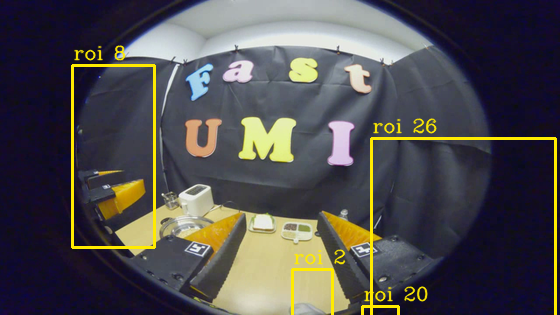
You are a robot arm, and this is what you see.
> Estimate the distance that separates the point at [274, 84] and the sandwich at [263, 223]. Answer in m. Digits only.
0.964
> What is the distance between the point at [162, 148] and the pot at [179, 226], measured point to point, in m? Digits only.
0.844
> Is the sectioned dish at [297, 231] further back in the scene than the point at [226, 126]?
no
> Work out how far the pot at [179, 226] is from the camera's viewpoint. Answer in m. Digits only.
0.455
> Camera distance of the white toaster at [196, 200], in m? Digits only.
0.638
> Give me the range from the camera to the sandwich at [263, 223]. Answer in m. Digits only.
0.668
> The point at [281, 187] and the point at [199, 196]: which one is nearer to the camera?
point at [199, 196]
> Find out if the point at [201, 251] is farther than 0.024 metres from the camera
yes
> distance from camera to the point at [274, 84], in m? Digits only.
0.819
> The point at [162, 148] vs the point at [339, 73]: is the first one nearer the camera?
no
